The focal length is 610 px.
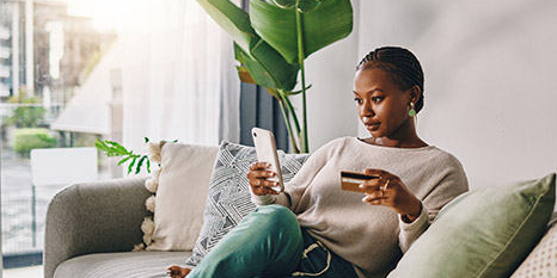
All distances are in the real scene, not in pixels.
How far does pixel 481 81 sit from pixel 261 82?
3.03 feet

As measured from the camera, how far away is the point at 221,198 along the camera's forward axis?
2.12 m

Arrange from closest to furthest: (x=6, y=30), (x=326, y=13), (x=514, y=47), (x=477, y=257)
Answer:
(x=477, y=257)
(x=514, y=47)
(x=326, y=13)
(x=6, y=30)

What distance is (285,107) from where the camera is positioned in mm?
3201

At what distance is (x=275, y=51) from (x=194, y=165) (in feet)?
1.78

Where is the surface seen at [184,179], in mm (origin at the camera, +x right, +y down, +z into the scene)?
(-357, 154, 2327)

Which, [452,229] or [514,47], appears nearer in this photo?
[452,229]

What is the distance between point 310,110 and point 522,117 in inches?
48.1

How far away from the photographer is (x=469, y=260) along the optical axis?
1130 millimetres

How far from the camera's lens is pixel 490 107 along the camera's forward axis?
6.15ft

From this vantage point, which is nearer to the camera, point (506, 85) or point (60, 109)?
point (506, 85)

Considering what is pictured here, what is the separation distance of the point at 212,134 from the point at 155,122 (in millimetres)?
293

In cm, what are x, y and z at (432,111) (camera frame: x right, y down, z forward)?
(52, -9, 210)

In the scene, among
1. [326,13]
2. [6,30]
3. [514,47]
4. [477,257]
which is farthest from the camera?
[6,30]

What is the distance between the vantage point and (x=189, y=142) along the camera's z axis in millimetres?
2999

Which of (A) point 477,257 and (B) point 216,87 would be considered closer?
(A) point 477,257

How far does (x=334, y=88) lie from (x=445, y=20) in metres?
0.76

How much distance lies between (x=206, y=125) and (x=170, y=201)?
2.67 ft

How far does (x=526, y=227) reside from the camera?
1.12 m

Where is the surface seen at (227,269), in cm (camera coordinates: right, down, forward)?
(-12, 30, 143)

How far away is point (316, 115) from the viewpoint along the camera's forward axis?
2.81 m

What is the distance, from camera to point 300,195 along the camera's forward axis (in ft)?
6.00

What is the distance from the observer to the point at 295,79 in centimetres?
251
